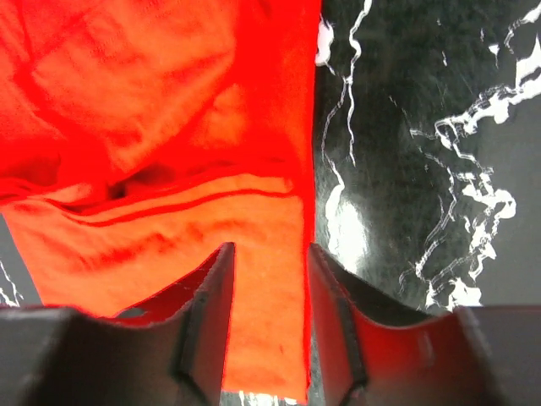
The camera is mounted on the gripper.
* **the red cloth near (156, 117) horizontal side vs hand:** left
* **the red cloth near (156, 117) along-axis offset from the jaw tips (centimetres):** 8.6
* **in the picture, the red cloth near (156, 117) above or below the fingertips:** above
